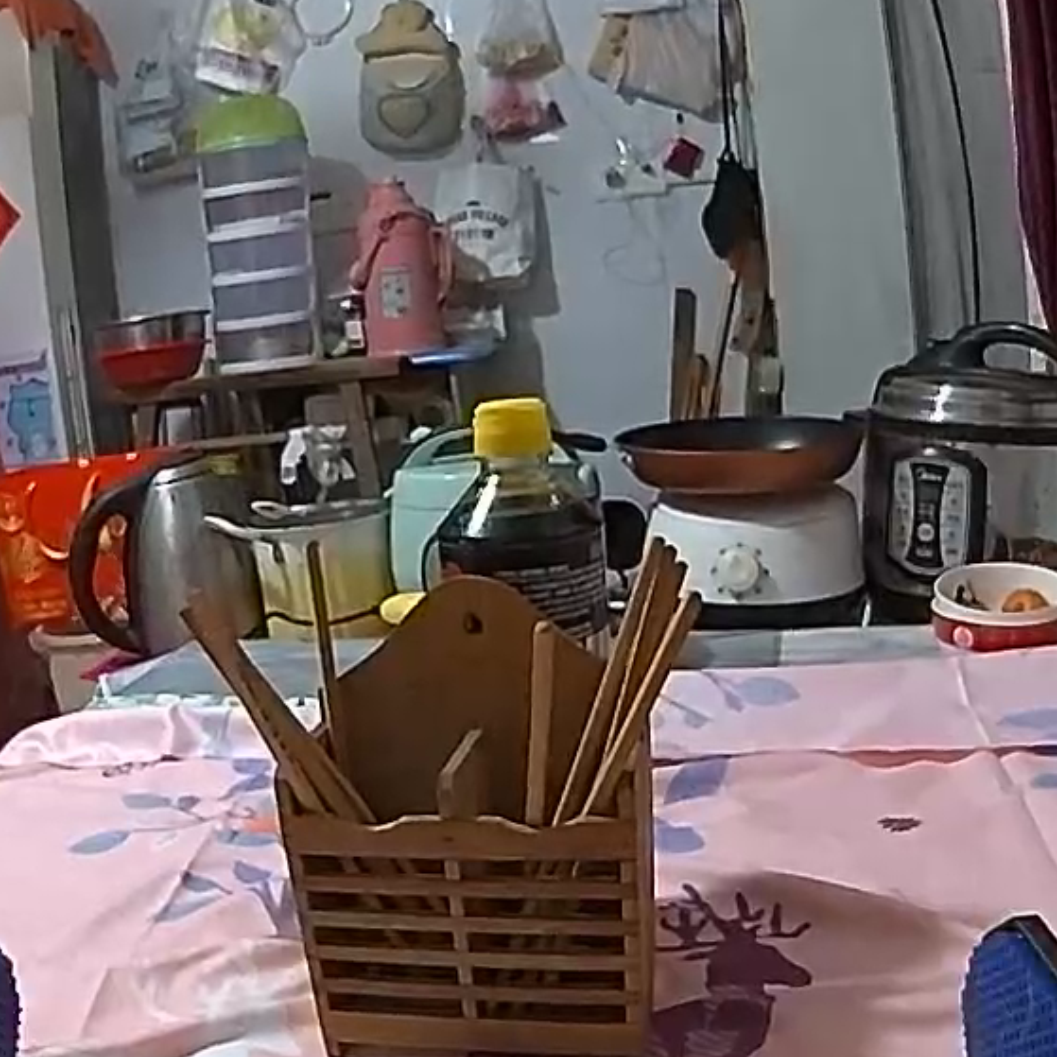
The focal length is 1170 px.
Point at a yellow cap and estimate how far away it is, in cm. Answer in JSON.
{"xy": [505, 432], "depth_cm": 50.6}
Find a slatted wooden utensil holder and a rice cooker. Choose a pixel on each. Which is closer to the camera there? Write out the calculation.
Slatted wooden utensil holder: pixel (452, 927), depth ≈ 46.0 cm
Rice cooker: pixel (978, 466), depth ≈ 102.5 cm
Depths: 46.0 < 102.5
Closer: slatted wooden utensil holder
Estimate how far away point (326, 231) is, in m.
2.56
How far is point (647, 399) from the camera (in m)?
2.70
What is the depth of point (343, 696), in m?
0.51
